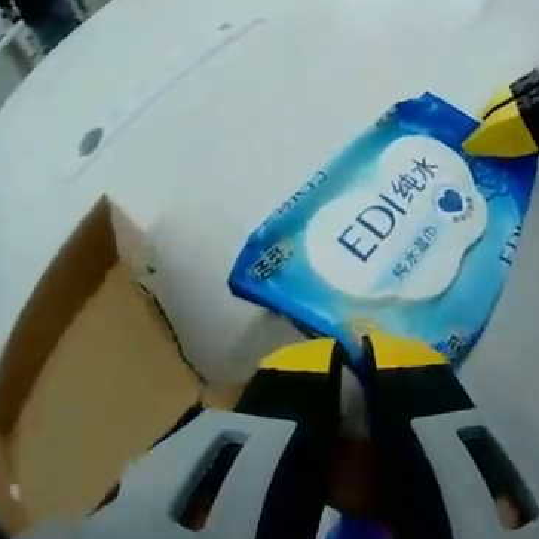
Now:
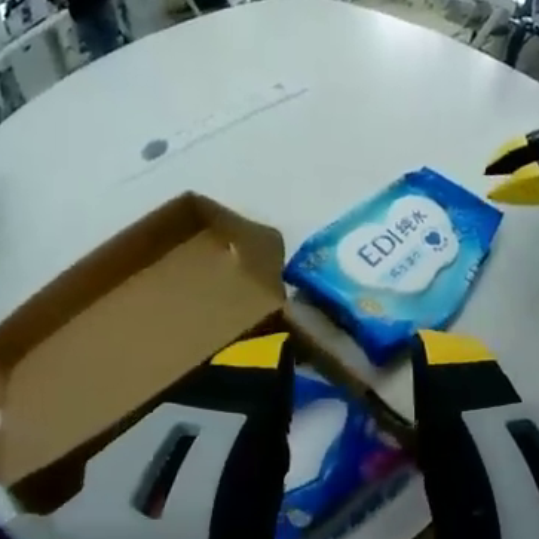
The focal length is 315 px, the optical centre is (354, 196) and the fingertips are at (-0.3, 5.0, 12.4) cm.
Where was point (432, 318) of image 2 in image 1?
[464, 331]
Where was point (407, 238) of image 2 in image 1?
[412, 205]
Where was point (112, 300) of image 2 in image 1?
[70, 340]
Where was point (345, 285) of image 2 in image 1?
[323, 299]
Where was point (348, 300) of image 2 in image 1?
[330, 323]
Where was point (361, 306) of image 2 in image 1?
[352, 331]
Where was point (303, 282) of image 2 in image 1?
[260, 299]
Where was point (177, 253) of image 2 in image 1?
[109, 279]
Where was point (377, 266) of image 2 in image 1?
[372, 259]
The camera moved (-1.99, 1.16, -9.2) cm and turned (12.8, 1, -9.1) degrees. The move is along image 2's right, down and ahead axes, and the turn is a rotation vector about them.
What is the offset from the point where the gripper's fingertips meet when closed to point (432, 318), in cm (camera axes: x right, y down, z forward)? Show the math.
Match in image 1: (464, 331)
Lens distortion: noticeable, but triangulation still works here
With the camera's turn undone = (464, 331) rotated by (-12.8, -1, 9.1) degrees = (441, 442)
Disparity in y = 442 - 318 = 124 px
Pixels from centre = 442 - 196 = 246 px
Depth = (focal length * move down - pixels from centre * move ahead) / disparity = (315 * 1.16 - 246 * (-9.2)) / 124 = (365.4 - (-2263.2)) / 124 = 2628.6 / 124 = 21.2 cm
Right of the camera: about 5.7 cm
Down from the camera: about 8.8 cm
From the fingertips = (right, down, depth) - fingertips = (5.7, 8.8, 21.2) - (-0.3, 5.0, 12.4) = (6.0, 3.8, 8.8) cm
If I closed now, would that point be between the fingertips? no
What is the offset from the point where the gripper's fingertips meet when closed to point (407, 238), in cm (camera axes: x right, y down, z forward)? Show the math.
Match in image 1: (412, 205)
Lens distortion: small
With the camera's turn undone = (412, 205) rotated by (-12.8, -1, 9.1) degrees = (400, 286)
Disparity in y = 286 - 238 = 48 px
Pixels from centre = 286 - 196 = 90 px
Depth = (focal length * move down - pixels from centre * move ahead) / disparity = (315 * 1.16 - 90 * (-9.2)) / 48 = (365.4 - (-828)) / 48 = 1193.4 / 48 = 24.9 cm
Right of the camera = (x - centre x) * depth / focal length = (407 - 354) * 24.9 / 315 = 4.2 cm
Down from the camera = (y - centre y) * depth / focal length = (238 - 196) * 24.9 / 315 = 3.3 cm
From the fingertips = (right, down, depth) - fingertips = (4.2, 3.3, 24.9) - (-0.3, 5.0, 12.4) = (4.5, -1.7, 12.5) cm
If I closed now, would that point be between the fingertips? no
